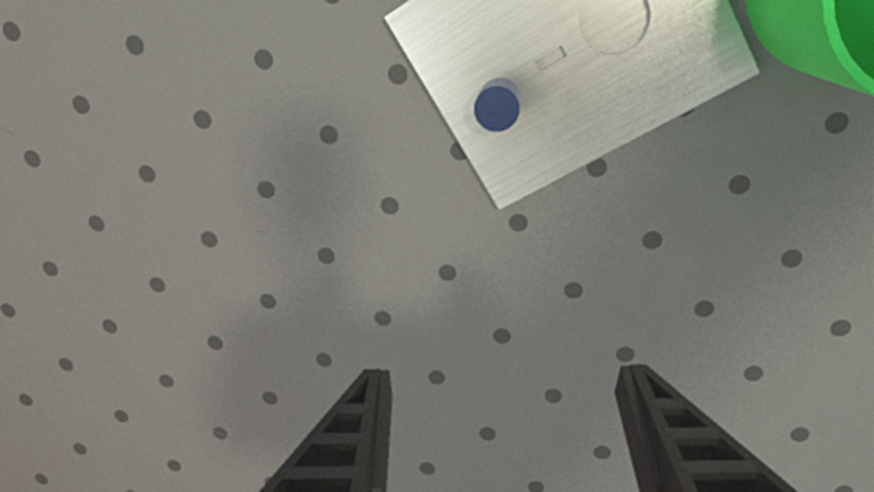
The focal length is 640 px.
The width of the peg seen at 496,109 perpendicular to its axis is 1.9 cm.
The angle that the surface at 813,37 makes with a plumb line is 0 deg.
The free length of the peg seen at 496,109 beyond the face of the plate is 2.4 cm.
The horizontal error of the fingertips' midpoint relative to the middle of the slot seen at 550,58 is 4.3 cm.
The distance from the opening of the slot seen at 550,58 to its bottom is 0.4 cm.
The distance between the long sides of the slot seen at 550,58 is 0.5 cm.
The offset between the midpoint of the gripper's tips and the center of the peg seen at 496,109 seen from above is 2.6 cm.
